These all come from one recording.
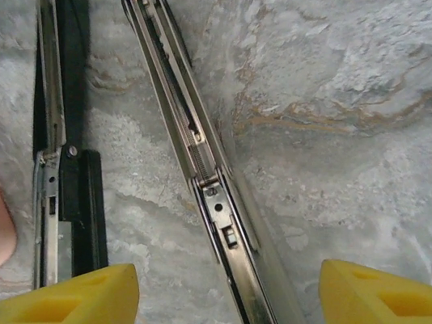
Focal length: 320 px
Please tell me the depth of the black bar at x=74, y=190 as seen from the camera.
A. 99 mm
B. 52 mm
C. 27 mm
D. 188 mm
D
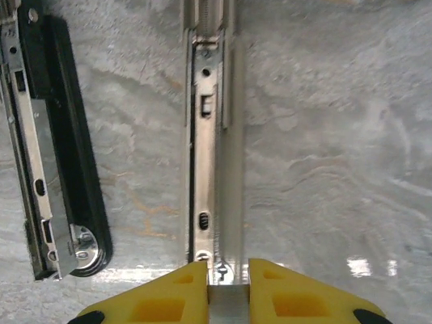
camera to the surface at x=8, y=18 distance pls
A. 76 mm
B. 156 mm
B
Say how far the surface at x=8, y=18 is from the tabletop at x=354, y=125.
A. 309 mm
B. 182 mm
B
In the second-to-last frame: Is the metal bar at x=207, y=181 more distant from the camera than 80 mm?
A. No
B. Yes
B
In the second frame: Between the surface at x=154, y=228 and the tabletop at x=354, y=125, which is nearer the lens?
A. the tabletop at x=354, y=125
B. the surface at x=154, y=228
A
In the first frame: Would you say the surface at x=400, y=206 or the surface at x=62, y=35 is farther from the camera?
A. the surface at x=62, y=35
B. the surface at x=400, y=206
A
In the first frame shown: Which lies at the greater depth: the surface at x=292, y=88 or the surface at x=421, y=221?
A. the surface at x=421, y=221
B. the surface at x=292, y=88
B
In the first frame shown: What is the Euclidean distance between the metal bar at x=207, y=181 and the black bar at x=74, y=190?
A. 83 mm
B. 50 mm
A
